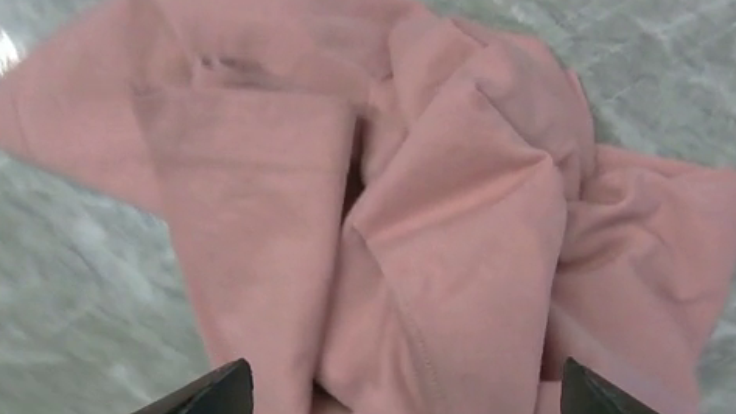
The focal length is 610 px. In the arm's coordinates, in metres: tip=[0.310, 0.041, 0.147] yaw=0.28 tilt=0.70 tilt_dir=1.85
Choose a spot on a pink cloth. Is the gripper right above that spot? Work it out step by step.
Pink cloth: pixel (406, 318)
Where the gripper would land: (410, 329)
Gap right in the picture ≈ -0.001 m
Gap up in the picture ≈ 0.003 m
Picture right, in the arm's axes = (cos(yaw), sin(yaw)) = (cos(0.28), sin(0.28)) = (0.961, 0.276)
Picture up, in the arm's axes = (-sin(yaw), cos(yaw)) = (-0.276, 0.961)
Move = gap right × picture right + gap up × picture up = -0.001 × (0.961, 0.276) + 0.003 × (-0.276, 0.961) = (-0.002, 0.003) m
Target = tip + move = (0.310, 0.041) + (-0.002, 0.003) = (0.308, 0.044) m
Distance to move = √((-0.002)² + 0.003²) = 0.004 m
Lined up (within 0.02 m)? 0.004 < 0.02, so yes
